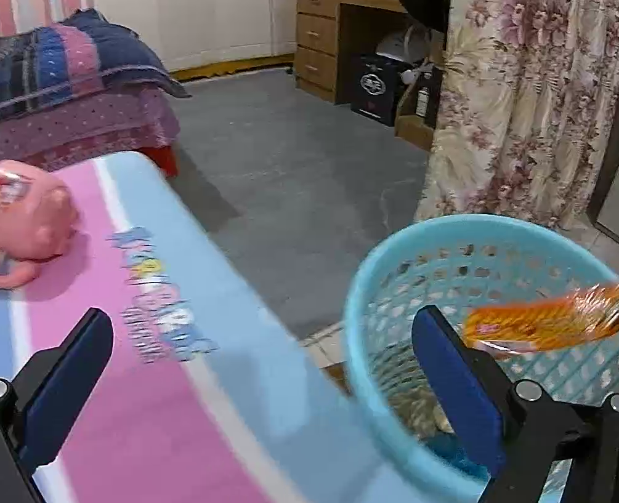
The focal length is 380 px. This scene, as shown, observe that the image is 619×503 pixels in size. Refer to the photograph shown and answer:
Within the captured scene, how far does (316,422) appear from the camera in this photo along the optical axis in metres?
0.19

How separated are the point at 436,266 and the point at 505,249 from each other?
0.227 feet

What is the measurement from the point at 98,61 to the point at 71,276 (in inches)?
32.26

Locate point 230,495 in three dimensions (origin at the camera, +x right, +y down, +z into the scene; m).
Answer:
(-0.033, 0.120, 0.154)

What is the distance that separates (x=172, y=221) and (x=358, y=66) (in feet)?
5.66

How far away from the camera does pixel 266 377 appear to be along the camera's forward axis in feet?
0.69

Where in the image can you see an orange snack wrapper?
(550, 324)

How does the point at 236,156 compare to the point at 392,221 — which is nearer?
the point at 392,221

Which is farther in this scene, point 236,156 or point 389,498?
point 236,156

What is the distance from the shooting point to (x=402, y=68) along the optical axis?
5.282 ft

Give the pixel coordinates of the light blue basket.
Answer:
[359,302]

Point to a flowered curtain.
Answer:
(525, 74)

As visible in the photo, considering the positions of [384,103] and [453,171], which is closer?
[453,171]

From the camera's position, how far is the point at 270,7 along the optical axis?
2231mm

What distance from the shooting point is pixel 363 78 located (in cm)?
174.8

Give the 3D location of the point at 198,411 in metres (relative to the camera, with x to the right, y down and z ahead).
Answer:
(-0.057, 0.088, 0.187)

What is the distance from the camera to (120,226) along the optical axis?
0.29 m

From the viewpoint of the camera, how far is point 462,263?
12.94 inches

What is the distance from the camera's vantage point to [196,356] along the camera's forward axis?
0.21 m

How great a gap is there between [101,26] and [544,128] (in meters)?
1.53

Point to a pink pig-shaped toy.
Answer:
[23, 222]
